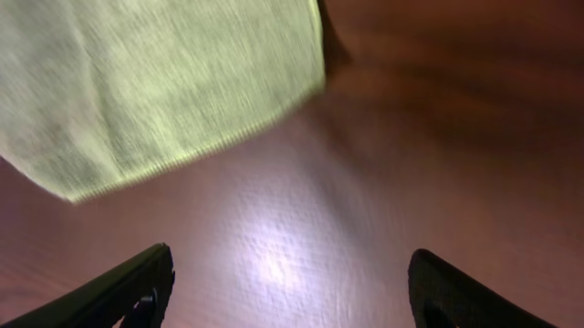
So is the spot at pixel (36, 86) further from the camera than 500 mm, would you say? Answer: Nope
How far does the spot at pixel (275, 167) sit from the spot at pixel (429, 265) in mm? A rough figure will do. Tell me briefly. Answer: 99 mm or so.
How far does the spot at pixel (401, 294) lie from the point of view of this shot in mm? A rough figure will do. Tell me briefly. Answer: That's 152 mm.
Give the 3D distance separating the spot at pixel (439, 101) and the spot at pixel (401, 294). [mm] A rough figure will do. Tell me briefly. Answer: Close to 99 mm.
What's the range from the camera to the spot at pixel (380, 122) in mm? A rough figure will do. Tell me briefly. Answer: Its depth is about 145 mm.
